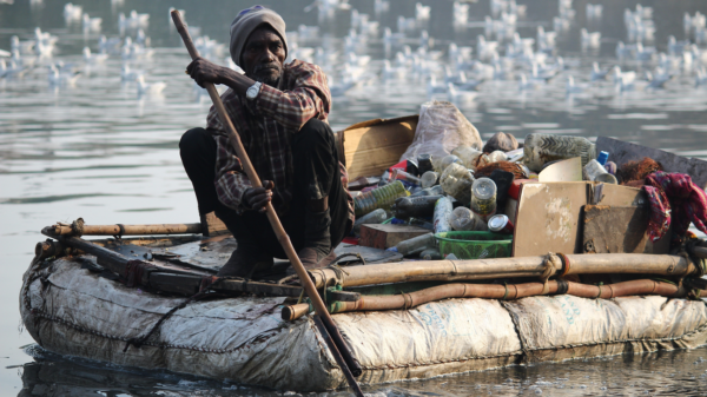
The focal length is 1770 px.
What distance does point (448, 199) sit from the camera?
1070cm

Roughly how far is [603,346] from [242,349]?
2533 millimetres

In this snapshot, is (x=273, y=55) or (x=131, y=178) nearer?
(x=273, y=55)

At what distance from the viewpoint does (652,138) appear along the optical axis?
2600cm

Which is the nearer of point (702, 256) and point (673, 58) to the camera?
point (702, 256)

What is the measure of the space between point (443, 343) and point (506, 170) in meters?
2.72

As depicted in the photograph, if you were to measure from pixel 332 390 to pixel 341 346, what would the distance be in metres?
0.40

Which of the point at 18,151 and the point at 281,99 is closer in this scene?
the point at 281,99

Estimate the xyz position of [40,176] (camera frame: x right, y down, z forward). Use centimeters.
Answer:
(-356, -25, 2012)

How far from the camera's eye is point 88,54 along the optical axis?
158ft

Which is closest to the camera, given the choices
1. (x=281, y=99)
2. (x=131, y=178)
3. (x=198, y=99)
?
(x=281, y=99)

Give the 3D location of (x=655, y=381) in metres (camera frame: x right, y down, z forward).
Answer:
(1.47, 0.89, 8.59)

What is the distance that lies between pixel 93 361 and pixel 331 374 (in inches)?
71.9

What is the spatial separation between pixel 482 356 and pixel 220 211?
56.5 inches

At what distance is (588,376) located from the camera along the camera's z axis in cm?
858

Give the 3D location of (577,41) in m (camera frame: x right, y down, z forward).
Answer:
(8.76, -6.11, 68.94)

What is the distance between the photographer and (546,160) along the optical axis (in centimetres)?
1162

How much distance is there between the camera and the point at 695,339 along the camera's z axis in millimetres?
9977

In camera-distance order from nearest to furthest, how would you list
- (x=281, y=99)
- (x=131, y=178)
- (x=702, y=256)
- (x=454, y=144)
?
1. (x=281, y=99)
2. (x=702, y=256)
3. (x=454, y=144)
4. (x=131, y=178)

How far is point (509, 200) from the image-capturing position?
396 inches

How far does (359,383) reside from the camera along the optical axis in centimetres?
762

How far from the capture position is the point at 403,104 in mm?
34937

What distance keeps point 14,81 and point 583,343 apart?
35.7m
